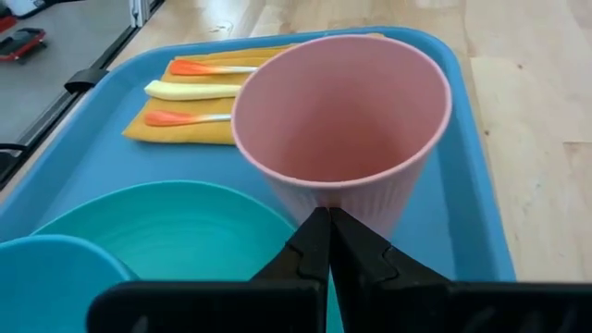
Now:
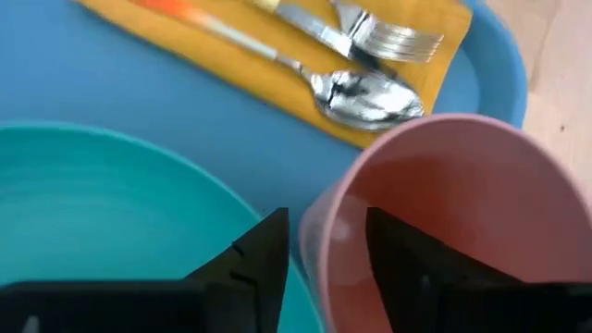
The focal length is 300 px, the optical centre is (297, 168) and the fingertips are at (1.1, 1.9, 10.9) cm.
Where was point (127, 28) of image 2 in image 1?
[161, 141]
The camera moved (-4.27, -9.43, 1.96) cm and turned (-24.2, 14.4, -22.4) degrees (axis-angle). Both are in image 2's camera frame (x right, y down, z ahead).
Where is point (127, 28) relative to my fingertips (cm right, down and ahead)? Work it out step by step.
Match in image 1: (161, 141)
Lens distortion: small
With the camera's turn undone = (161, 141) rotated by (24.2, -14.4, 22.4) degrees = (75, -112)
Shift in y = -112 − 28 = -140 px
Pixels from centre = -112 − 168 = -280 px
Depth = (focal length × move down − pixels from centre × move ahead) ÷ shift = (300 × (-9.43) − (-280) × 1.96) ÷ (-140) = (-2829 − (-548.8)) ÷ (-140) = -2280.2 ÷ (-140) = 16.3 cm
Right of the camera = (x − centre x) × depth ÷ focal length = (127 − 297) × 16.3 ÷ 300 = -9.2 cm
Down from the camera = (y − centre y) × depth ÷ focal length = (28 − 168) × 16.3 ÷ 300 = -7.6 cm
From the fingertips = (right, down, depth) − fingertips = (-9.2, -7.6, 16.3) − (1.1, 1.9, 10.9) = (-10.3, -9.5, 5.4) cm
Between the fingers? no
